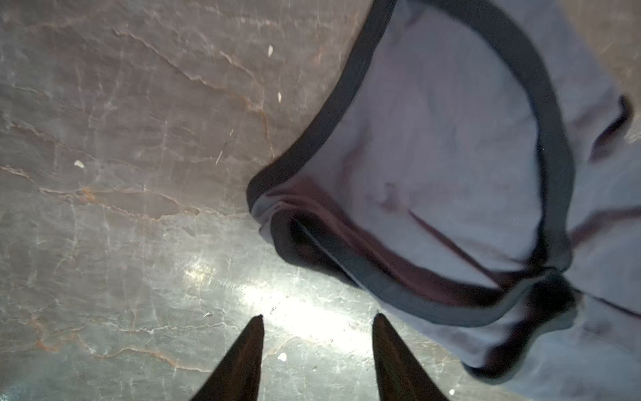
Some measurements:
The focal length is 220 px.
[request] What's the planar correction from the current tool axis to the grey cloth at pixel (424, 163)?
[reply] The sideways and vertical offset from the gripper's axis to the grey cloth at pixel (424, 163) is 0.081 m to the right and 0.032 m up.
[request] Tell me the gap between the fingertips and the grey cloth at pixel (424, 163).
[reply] The straight-line distance between the gripper tips and the grey cloth at pixel (424, 163) is 0.135 m.
